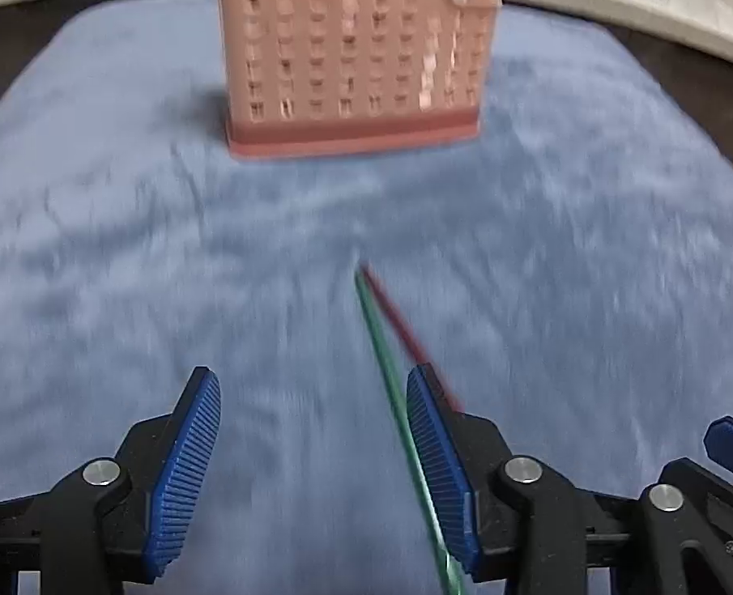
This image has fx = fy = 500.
can see the blue-clothed desk = yes
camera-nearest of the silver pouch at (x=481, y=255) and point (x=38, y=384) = not found
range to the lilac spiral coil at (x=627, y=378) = lilac spiral coil not visible
distance between point (x=147, y=287) and point (x=432, y=538) = 18.6 centimeters
straight-line distance point (x=692, y=118) to point (x=416, y=10) = 83.8 centimeters
